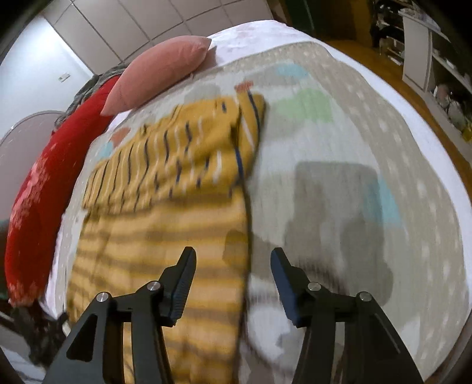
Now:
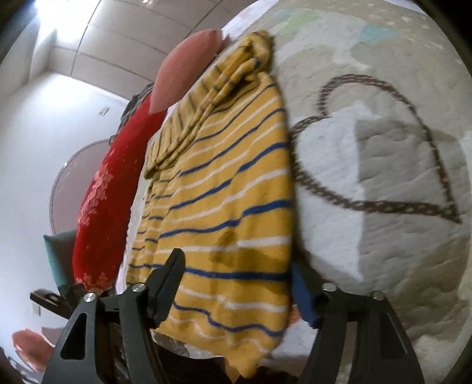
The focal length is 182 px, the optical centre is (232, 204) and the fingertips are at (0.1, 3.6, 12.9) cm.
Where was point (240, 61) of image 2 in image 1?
[217, 146]
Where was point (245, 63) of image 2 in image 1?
[224, 164]
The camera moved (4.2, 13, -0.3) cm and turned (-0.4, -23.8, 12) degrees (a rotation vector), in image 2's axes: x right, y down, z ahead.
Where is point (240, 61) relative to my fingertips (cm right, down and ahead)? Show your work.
Same point in image 1: (217, 146)
Lens distortion: too large to triangulate
Depth by eye ≈ 19.5 cm
Right of the camera ≈ 1.2 cm
Down from the camera ≈ -19.7 cm
Offset = (right, down, depth) - fingertips = (1.2, -19.7, 19.5) - (0.1, 3.6, 12.9) = (1.1, -23.3, 6.6) cm
Between the fingers? no
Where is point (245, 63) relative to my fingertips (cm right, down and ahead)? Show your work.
Same point in image 1: (224, 164)
Lens distortion: too large to triangulate
Depth by eye ≈ 17.9 cm
Right of the camera ≈ 1.7 cm
Down from the camera ≈ -17.7 cm
Offset = (right, down, depth) - fingertips = (1.7, -17.7, 17.9) - (0.1, 3.6, 12.9) = (1.6, -21.3, 5.0) cm
Between the fingers? no
